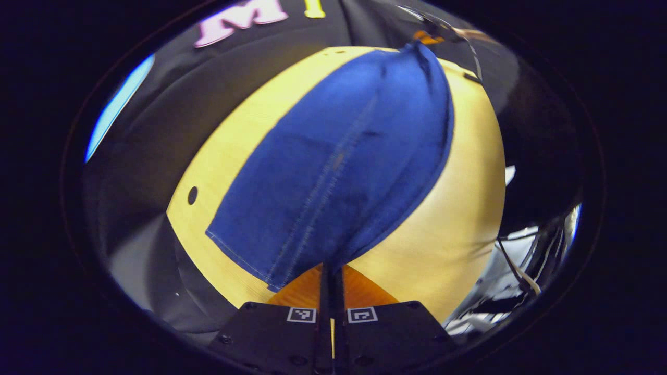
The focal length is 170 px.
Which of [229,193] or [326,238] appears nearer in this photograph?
[326,238]

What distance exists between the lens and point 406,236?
0.188 meters

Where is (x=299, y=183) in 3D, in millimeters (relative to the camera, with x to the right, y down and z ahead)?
(-51, -12, 247)

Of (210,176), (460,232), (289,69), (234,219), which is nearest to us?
(460,232)

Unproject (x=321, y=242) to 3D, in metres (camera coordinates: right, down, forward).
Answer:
(-0.015, 0.075, 0.204)

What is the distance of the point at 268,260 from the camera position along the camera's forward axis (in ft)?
0.680

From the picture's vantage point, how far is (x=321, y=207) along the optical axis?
0.226 meters

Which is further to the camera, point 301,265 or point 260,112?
point 260,112

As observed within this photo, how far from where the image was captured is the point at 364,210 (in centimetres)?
20.8

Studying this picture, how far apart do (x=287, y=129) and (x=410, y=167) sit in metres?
0.240

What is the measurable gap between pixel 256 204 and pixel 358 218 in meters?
0.166

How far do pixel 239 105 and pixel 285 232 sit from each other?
0.491 metres

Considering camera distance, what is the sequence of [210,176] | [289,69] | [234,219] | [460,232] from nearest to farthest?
[460,232], [234,219], [210,176], [289,69]

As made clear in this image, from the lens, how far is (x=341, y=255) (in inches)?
7.36

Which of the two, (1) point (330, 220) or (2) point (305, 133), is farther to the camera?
(2) point (305, 133)

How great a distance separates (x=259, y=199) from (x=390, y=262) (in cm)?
22.4

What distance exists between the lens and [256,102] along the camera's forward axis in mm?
392

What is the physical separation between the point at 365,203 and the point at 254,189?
18.6cm

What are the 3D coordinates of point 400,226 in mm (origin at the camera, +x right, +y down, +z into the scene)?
(86, 52, 195)

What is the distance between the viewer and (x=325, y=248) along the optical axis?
199 mm

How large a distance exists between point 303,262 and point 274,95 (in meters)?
0.475

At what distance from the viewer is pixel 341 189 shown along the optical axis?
0.231 m

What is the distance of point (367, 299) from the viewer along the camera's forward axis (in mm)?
71
